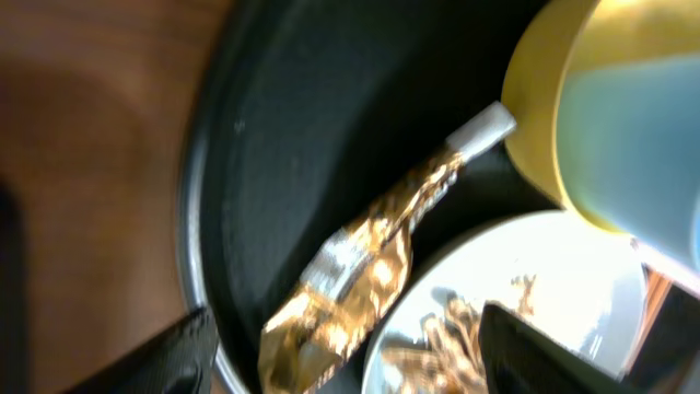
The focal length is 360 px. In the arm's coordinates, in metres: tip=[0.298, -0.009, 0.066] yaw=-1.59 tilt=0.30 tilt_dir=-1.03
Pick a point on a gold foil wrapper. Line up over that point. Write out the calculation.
Gold foil wrapper: pixel (377, 268)
Spot straight below the gripper: (308, 225)
Offset right in the image ≈ 0.025 m
Offset up in the image ≈ -0.012 m
Image right, in the arm's axes = (cos(yaw), sin(yaw)) = (cos(-1.59), sin(-1.59)) = (-0.019, -1.000)
Image up, in the arm's axes = (-sin(yaw), cos(yaw)) = (1.000, -0.019)
Move = offset right · image right + offset up · image up = 0.025 · (-0.019, -1.000) + (-0.012) · (1.000, -0.019) = (-0.012, -0.025) m
Target = tip + move = (0.298, -0.009) + (-0.012, -0.025) = (0.286, -0.034) m
Distance to move = √((-0.012)² + (-0.025)²) = 0.028 m
Already lined up (within 0.02 m)? 0.028 ≥ 0.02, so no
